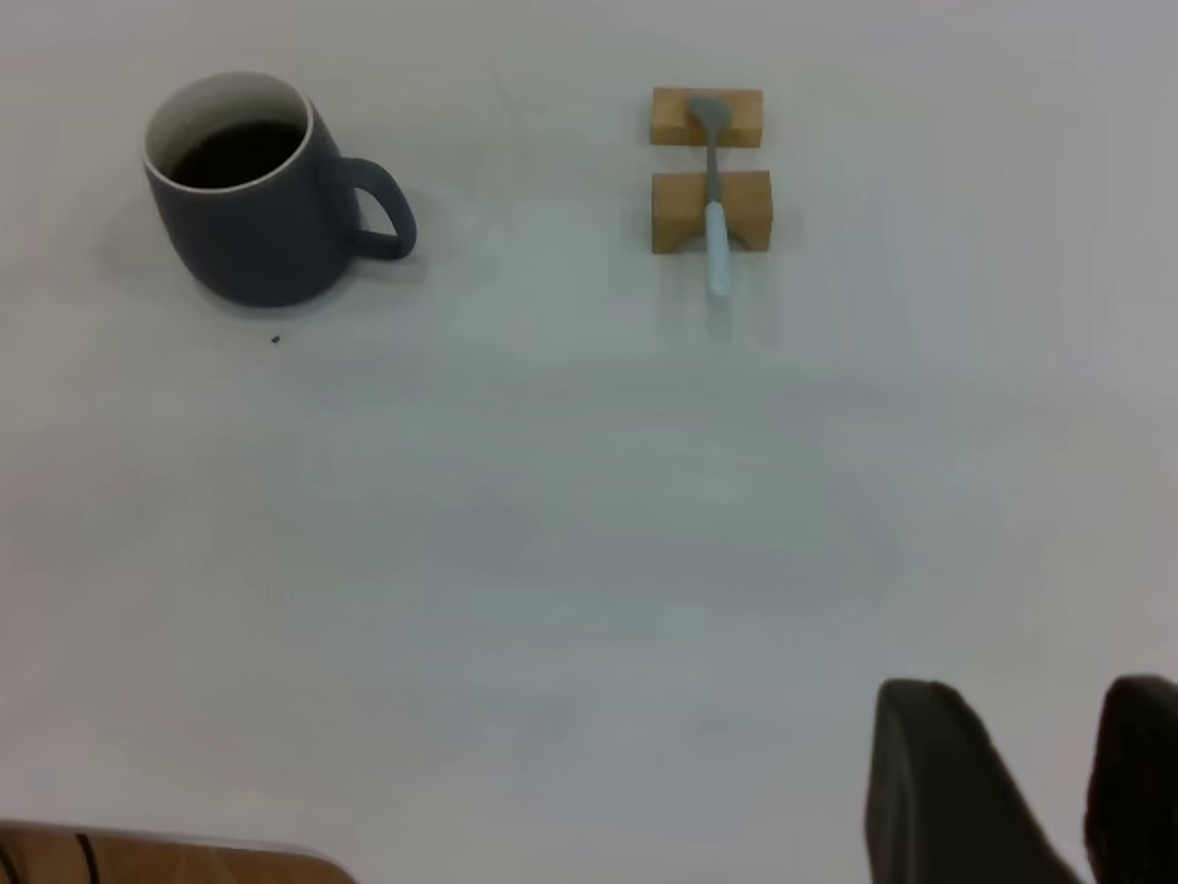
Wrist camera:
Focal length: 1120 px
- Estimate how far from the lens the spoon is. Report lengths in centimeters. Digits only.
= 57.6
- camera to the cup distance pls
Report lengths in centimeters. Digits only.
= 53.2
- how wide the cup is, in centimeters? Digits only.
= 9.2
